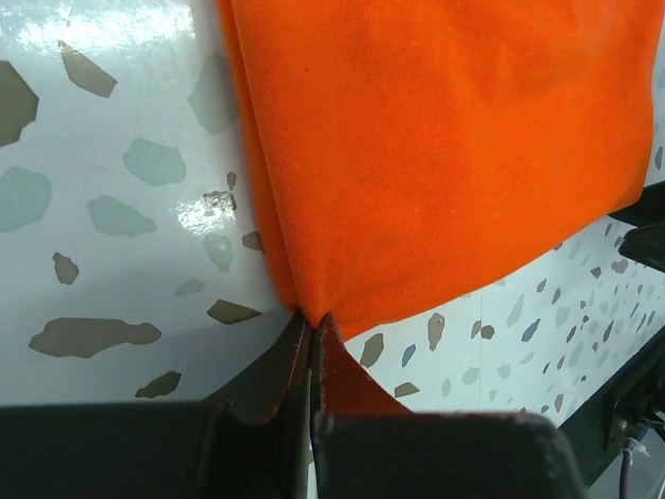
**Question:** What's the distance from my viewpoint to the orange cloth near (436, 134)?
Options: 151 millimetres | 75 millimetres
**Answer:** 151 millimetres

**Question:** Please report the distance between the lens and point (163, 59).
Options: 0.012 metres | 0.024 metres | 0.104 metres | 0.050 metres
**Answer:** 0.104 metres

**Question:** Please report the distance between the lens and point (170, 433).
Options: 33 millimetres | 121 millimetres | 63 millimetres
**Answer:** 33 millimetres

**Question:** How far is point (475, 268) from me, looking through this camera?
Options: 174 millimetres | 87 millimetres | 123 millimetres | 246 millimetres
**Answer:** 174 millimetres

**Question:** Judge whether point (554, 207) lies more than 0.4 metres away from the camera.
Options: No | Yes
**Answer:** No

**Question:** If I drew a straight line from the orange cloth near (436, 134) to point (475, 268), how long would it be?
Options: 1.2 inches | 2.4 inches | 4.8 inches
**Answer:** 2.4 inches

